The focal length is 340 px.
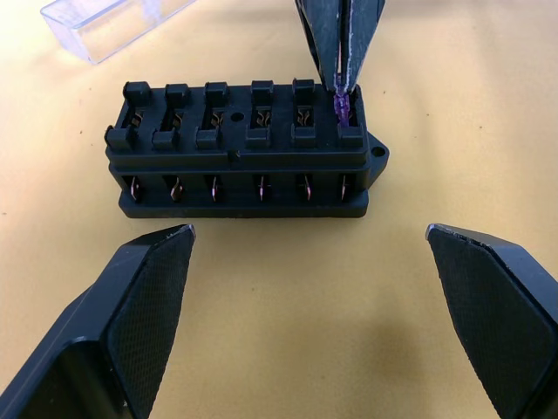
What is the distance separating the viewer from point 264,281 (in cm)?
11.7

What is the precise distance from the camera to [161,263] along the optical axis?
0.078m

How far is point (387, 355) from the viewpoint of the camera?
102 mm

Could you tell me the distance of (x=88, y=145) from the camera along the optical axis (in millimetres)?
158

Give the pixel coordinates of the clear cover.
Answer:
(104,22)

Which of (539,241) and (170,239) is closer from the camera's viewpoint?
(170,239)

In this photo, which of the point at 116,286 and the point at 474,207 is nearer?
the point at 116,286

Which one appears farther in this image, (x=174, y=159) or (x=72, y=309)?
(x=174, y=159)

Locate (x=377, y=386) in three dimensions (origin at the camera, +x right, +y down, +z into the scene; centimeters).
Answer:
(2.8, 5.1, 9.8)

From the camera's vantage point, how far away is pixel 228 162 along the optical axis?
0.115 m

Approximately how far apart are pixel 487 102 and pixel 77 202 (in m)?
0.184

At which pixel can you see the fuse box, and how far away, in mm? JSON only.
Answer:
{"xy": [245, 152], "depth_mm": 113}

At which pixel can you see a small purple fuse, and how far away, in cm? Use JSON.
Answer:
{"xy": [341, 109], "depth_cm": 11.3}

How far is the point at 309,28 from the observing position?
4.01 inches

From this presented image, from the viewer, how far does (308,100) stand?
0.405 feet

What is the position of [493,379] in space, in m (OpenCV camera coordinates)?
(0.045, 0.036, 0.071)

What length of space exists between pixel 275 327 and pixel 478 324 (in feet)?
0.187

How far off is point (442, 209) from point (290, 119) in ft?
0.212

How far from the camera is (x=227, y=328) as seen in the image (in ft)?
0.358
